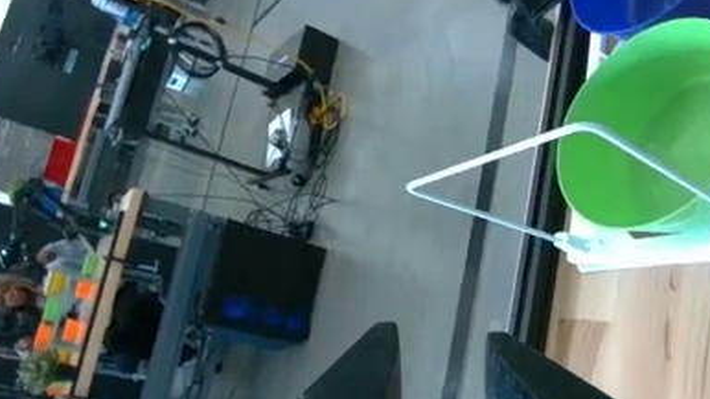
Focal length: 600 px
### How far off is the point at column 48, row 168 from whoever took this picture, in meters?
Roughly 3.86 m from the viewpoint.

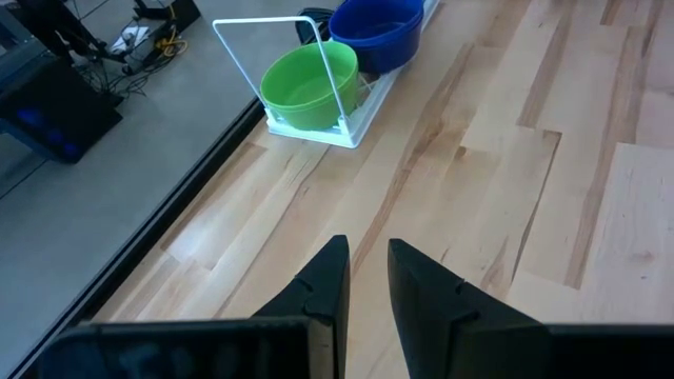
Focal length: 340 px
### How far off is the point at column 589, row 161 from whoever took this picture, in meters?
Roughly 0.31 m from the viewpoint.

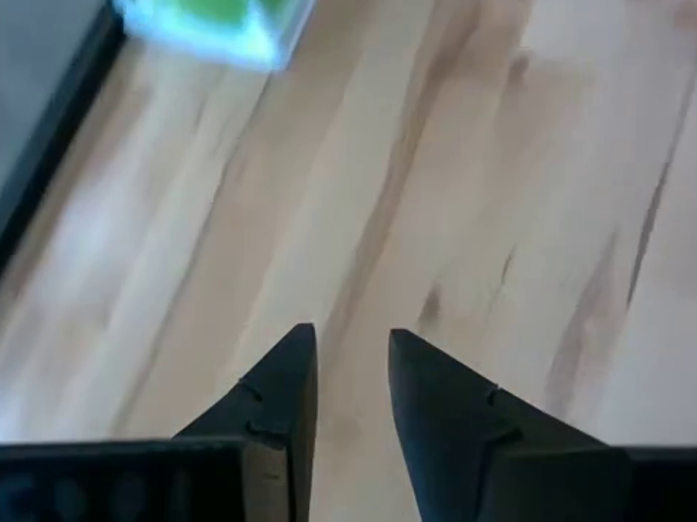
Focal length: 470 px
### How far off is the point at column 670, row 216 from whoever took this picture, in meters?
Roughly 0.23 m from the viewpoint.

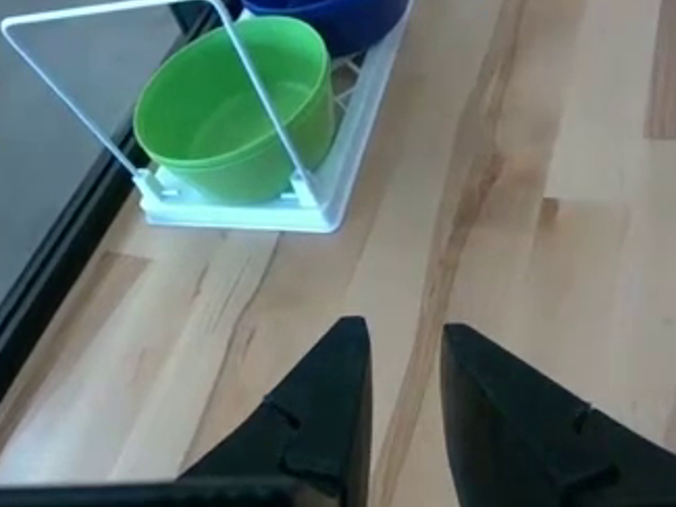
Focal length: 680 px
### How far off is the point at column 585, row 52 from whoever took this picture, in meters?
Roughly 0.40 m from the viewpoint.

